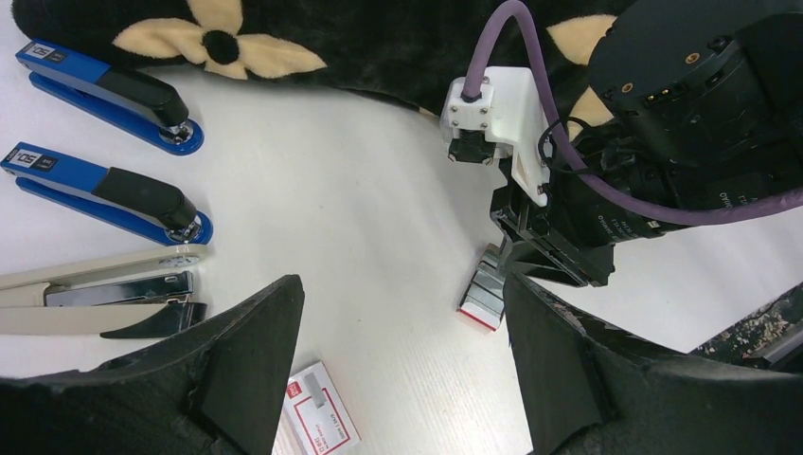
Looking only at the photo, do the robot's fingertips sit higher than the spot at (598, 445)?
yes
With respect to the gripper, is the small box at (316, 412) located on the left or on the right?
left
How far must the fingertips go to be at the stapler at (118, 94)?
0.307 metres
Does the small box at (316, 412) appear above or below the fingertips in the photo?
below
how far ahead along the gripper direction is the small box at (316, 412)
0.008 metres
